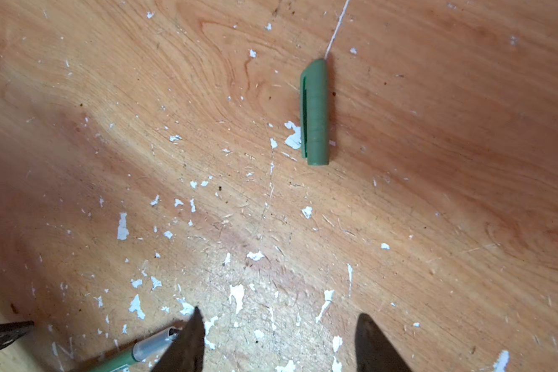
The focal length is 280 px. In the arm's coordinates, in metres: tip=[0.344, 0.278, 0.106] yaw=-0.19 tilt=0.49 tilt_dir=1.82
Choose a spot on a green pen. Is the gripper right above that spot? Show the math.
Green pen: pixel (144, 349)
Spot straight below the gripper: (308, 248)
Offset right in the image ≈ -0.115 m
Offset up in the image ≈ -0.071 m
Image right, in the arm's axes = (cos(yaw), sin(yaw)) = (cos(-0.19), sin(-0.19)) = (0.982, -0.189)
Image up, in the arm's axes = (-sin(yaw), cos(yaw)) = (0.189, 0.982)
Move = offset right × image right + offset up × image up = -0.115 × (0.982, -0.189) + (-0.071) × (0.189, 0.982) = (-0.126, -0.048) m
Goal = tip + move = (0.344, 0.278) + (-0.126, -0.048) = (0.218, 0.230) m
Length of the move = √((-0.126)² + (-0.048)²) = 0.135 m
Lined up (within 0.02 m)? 0.135 ≥ 0.02, so no
